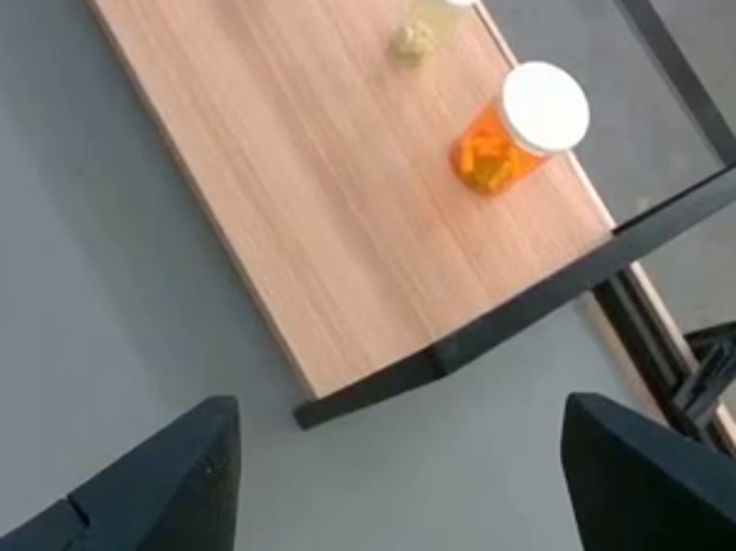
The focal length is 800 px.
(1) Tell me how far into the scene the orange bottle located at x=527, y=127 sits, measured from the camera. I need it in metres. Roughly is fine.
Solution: Roughly 0.36 metres
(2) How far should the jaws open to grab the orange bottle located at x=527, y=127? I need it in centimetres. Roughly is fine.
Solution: Roughly 4 centimetres
